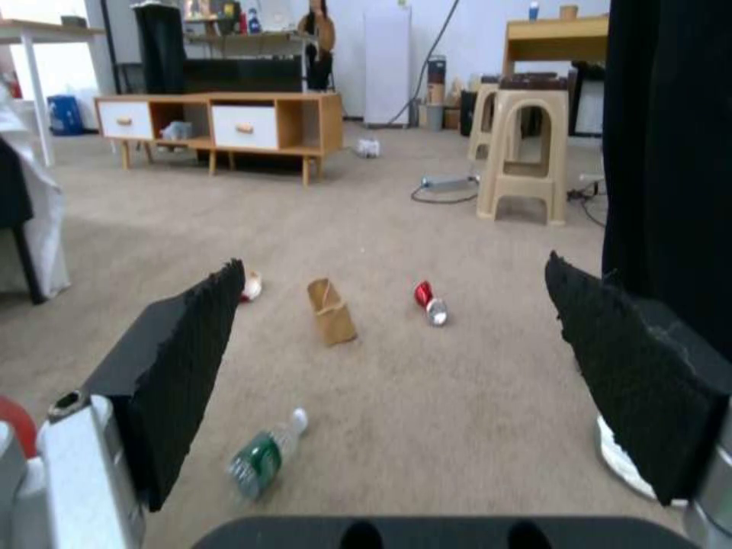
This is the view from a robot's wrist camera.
depth from camera for pixel 296,415
(Unit: metres) Format: JSON
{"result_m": 0.69}
depth from camera for pixel 428,467
(Unit: metres) Format: JSON
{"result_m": 0.64}
Pixel 365,240 — depth, in metres? Format: JSON
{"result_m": 1.50}
